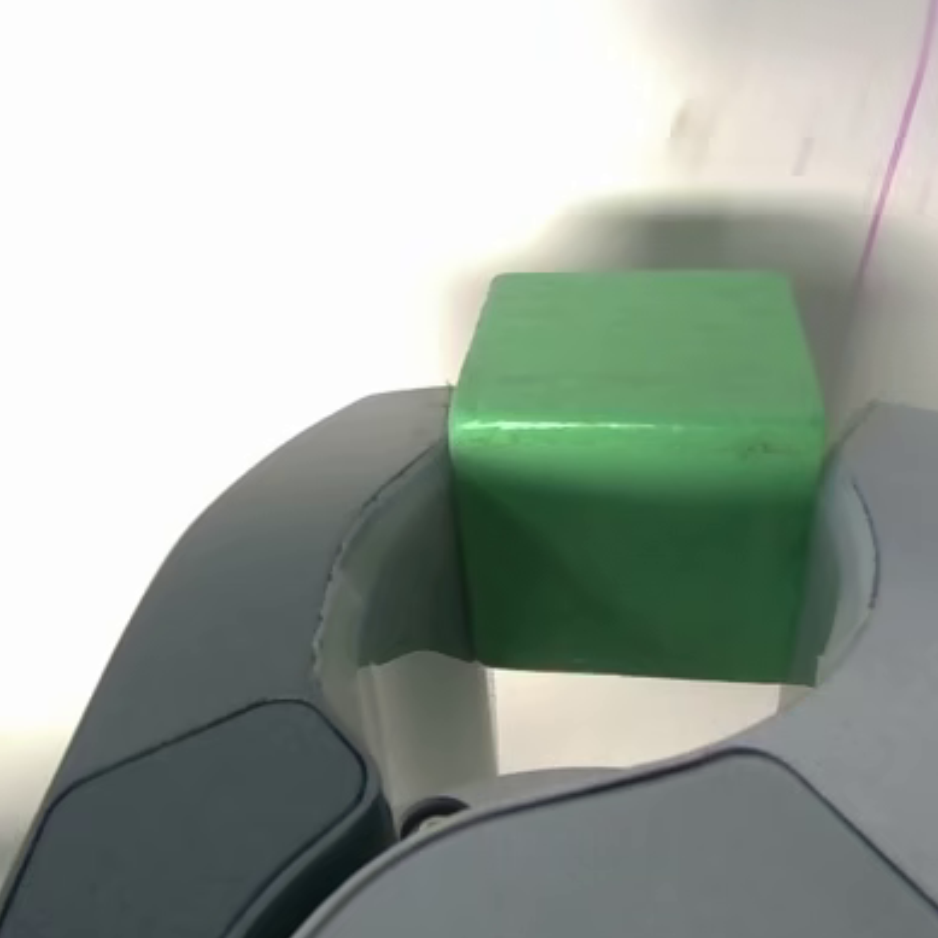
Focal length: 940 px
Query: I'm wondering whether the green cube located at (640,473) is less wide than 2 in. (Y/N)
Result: Y
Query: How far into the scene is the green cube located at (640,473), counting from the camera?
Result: 0.099 m
